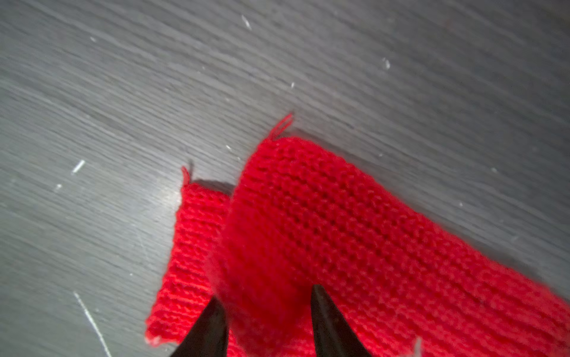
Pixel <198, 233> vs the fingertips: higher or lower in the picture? higher
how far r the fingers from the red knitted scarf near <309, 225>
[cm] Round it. 4
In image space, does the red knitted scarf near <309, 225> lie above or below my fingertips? above
